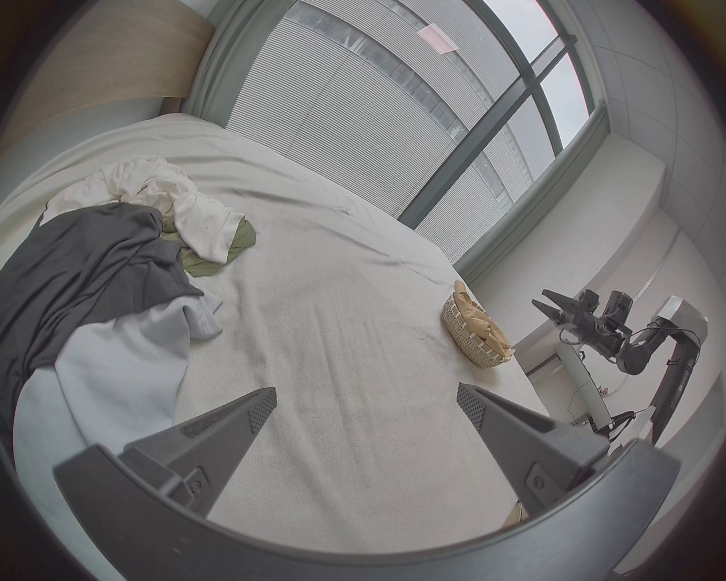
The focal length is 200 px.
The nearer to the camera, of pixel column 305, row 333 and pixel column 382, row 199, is pixel column 305, row 333.
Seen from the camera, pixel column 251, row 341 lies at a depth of 21 centimeters.
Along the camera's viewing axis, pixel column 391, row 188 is 127 centimeters out.
